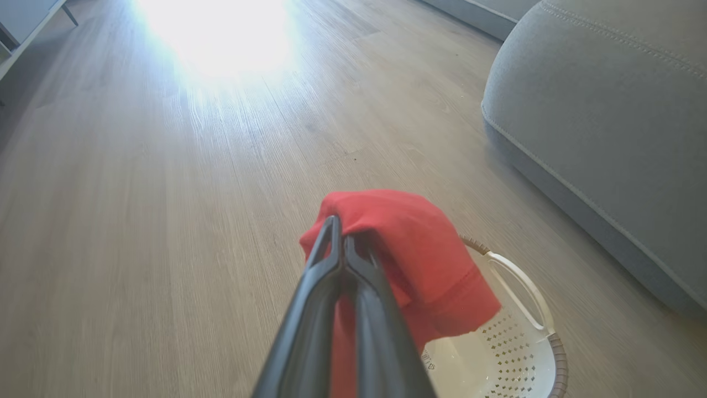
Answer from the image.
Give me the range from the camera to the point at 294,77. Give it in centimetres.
96.4cm
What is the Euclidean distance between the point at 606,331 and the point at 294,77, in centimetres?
105.7cm
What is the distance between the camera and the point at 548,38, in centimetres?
40.3cm
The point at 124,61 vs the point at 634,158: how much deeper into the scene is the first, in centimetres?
83.4cm
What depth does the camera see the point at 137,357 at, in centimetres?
47.1cm
